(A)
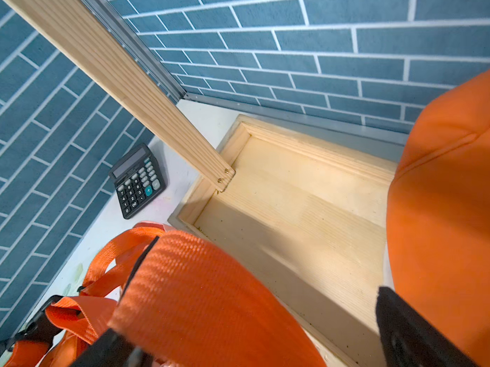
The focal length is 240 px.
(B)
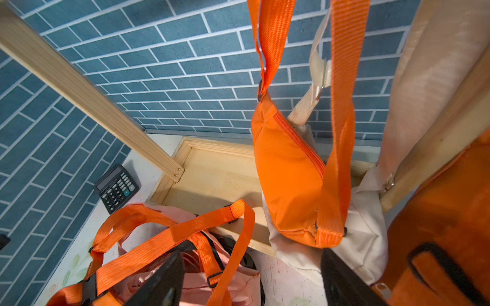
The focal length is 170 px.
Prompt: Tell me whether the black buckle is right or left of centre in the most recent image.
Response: left

